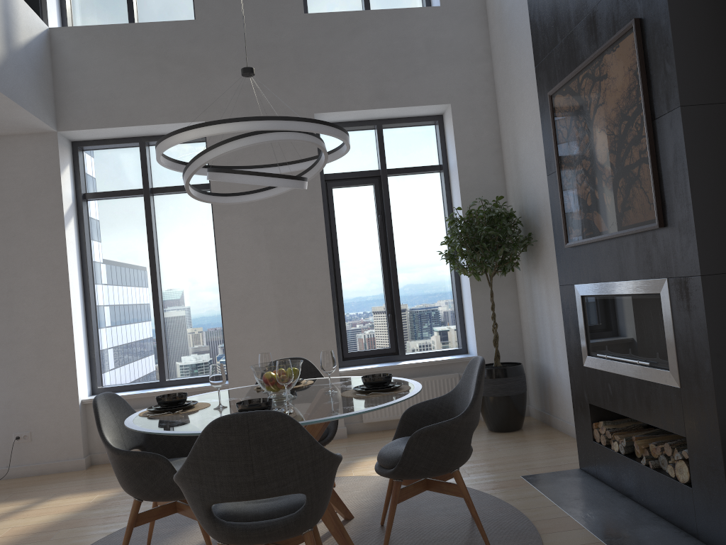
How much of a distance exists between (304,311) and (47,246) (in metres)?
2.34

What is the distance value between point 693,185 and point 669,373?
0.90 m

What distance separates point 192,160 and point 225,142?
21 cm

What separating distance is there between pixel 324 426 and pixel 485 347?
10.3 feet

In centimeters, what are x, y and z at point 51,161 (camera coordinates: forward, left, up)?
(560, 278, 99)

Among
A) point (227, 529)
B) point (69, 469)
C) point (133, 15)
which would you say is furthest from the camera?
point (133, 15)

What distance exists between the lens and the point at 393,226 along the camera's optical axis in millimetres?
6334

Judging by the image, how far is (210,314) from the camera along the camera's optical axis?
6126 mm

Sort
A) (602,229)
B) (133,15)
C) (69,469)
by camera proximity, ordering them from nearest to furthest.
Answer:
(602,229) → (69,469) → (133,15)

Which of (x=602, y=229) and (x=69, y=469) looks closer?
(x=602, y=229)

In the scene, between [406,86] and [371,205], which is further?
[371,205]

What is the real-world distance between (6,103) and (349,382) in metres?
3.49

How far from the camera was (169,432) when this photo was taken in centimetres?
263

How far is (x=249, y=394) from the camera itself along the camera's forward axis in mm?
3535

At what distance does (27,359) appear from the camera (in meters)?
5.50

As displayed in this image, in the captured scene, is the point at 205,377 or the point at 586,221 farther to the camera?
the point at 205,377

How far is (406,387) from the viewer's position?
3201mm

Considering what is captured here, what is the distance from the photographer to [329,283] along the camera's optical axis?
5780mm

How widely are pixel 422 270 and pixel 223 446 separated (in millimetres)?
4306

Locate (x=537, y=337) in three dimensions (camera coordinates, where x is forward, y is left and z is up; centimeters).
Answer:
(555, -154, -57)

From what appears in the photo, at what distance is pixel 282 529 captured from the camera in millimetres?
2317

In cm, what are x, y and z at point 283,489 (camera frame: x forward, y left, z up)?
(228, 29, -78)

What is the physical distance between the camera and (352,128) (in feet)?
20.5
